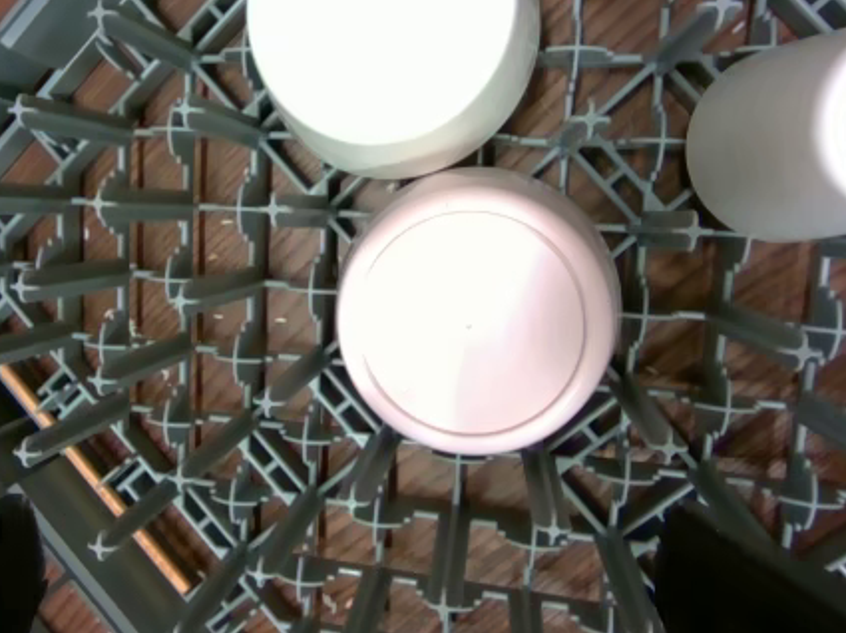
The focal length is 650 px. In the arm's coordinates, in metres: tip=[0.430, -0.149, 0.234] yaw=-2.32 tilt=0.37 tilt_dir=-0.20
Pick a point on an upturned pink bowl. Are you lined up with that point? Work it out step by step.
Upturned pink bowl: pixel (474, 309)
Going straight down, the gripper lands at: (426, 346)
Offset right in the image ≈ 0.017 m
Offset up in the image ≈ 0.014 m
Image right, in the arm's axes = (cos(yaw), sin(yaw)) = (cos(-2.32), sin(-2.32)) = (-0.681, -0.732)
Image up, in the arm's axes = (-sin(yaw), cos(yaw)) = (0.732, -0.681)
Move = offset right * image right + offset up * image up = 0.017 * (-0.681, -0.732) + 0.014 * (0.732, -0.681) = (-0.001, -0.022) m
Goal = tip + move = (0.430, -0.149) + (-0.001, -0.022) = (0.429, -0.171) m
Length of the move = sqrt((-0.001)^2 + (-0.022)^2) = 0.022 m
Lined up (within 0.02 m)? 0.022 >= 0.02, so no
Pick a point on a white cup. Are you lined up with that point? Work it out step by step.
White cup: pixel (841, 120)
Going straight down, the gripper lands at: (426, 346)
Offset right in the image ≈ 0.118 m
Offset up in the image ≈ 0.074 m
Image right, in the arm's axes = (cos(yaw), sin(yaw)) = (cos(-2.32), sin(-2.32)) = (-0.681, -0.732)
Image up, in the arm's axes = (-sin(yaw), cos(yaw)) = (0.732, -0.681)
Move = offset right * image right + offset up * image up = 0.118 * (-0.681, -0.732) + 0.074 * (0.732, -0.681) = (-0.026, -0.137) m
Goal = tip + move = (0.430, -0.149) + (-0.026, -0.137) = (0.404, -0.286) m
Length of the move = sqrt((-0.026)^2 + (-0.137)^2) = 0.139 m
Lined up (within 0.02 m)? 0.139 >= 0.02, so no
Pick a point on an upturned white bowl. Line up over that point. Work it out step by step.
Upturned white bowl: pixel (393, 40)
Going straight down, the gripper lands at: (426, 346)
Offset right in the image ≈ -0.014 m
Offset up in the image ≈ 0.109 m
Image right, in the arm's axes = (cos(yaw), sin(yaw)) = (cos(-2.32), sin(-2.32)) = (-0.681, -0.732)
Image up, in the arm's axes = (-sin(yaw), cos(yaw)) = (0.732, -0.681)
Move = offset right * image right + offset up * image up = -0.014 * (-0.681, -0.732) + 0.109 * (0.732, -0.681) = (0.089, -0.064) m
Goal = tip + move = (0.430, -0.149) + (0.089, -0.064) = (0.519, -0.213) m
Length of the move = sqrt(0.089^2 + (-0.064)^2) = 0.110 m
Lined up before the move (within 0.02 m)? 0.110 >= 0.02, so no
